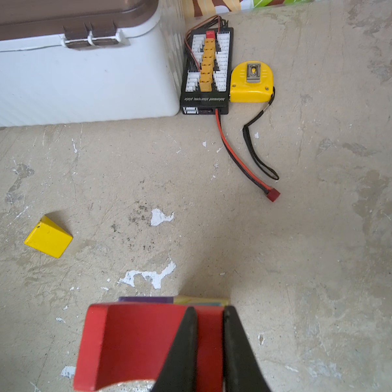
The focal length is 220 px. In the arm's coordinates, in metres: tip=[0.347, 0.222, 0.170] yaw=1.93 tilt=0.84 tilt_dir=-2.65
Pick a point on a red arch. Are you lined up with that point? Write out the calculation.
Red arch: pixel (132, 342)
Where the gripper would land if lowered vertically: (205, 320)
Gap right in the picture ≈ -0.031 m
Gap up in the picture ≈ -0.009 m
Picture right, in the arm's axes = (cos(yaw), sin(yaw)) = (cos(1.93), sin(1.93)) = (-0.352, 0.936)
Picture up, in the arm's axes = (-sin(yaw), cos(yaw)) = (-0.936, -0.352)
Move = gap right × picture right + gap up × picture up = -0.031 × (-0.352, 0.936) + (-0.009) × (-0.936, -0.352) = (0.019, -0.026) m
Target = tip + move = (0.347, 0.222) + (0.019, -0.026) = (0.366, 0.196) m
Length of the move = √(0.019² + (-0.026)²) = 0.032 m
Lined up (within 0.02 m)? 0.032 ≥ 0.02, so no
